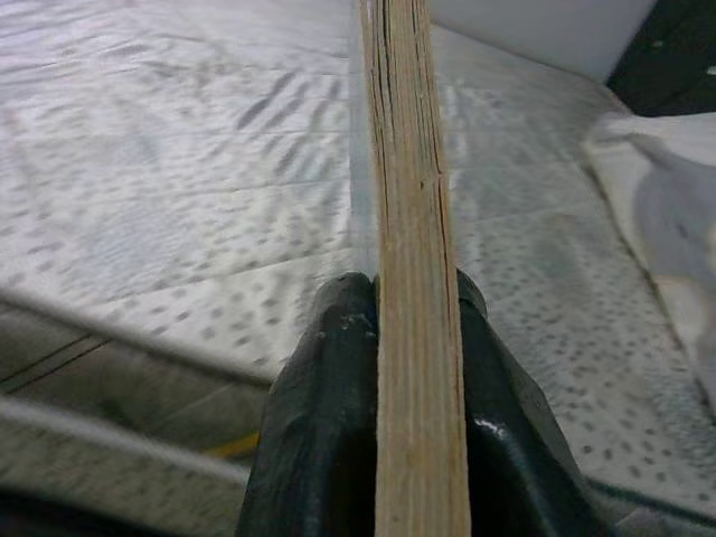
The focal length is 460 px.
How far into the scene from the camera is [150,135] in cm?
45.1

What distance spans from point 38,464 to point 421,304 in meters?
0.385

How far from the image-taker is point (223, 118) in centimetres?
51.9

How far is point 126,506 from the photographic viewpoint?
35.8 cm

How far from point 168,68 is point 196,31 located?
0.175 meters

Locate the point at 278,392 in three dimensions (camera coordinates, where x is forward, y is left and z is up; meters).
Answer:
(0.068, 0.012, -0.019)

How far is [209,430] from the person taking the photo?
28.7 cm

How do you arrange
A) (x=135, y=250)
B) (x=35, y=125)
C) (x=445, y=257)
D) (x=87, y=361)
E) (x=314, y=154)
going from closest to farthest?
(x=445, y=257) → (x=87, y=361) → (x=135, y=250) → (x=35, y=125) → (x=314, y=154)

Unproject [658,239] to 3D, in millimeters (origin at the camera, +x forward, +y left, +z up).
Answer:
(519, -343, 32)

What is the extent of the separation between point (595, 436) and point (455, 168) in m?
0.377

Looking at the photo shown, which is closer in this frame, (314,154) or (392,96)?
(392,96)

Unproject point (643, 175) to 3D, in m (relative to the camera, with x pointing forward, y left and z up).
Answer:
(0.581, -0.365, 0.119)

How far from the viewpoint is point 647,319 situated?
0.473 metres

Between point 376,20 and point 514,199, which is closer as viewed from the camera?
point 376,20

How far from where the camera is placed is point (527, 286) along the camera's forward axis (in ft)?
1.451

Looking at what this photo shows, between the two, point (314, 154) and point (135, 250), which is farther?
point (314, 154)

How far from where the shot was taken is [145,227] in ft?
1.150

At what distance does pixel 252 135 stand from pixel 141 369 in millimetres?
311

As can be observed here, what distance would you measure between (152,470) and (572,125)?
0.951 meters

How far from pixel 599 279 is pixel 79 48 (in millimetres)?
671

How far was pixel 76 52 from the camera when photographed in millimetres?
546

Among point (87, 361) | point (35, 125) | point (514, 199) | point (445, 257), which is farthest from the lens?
point (514, 199)

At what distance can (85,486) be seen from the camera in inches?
13.52
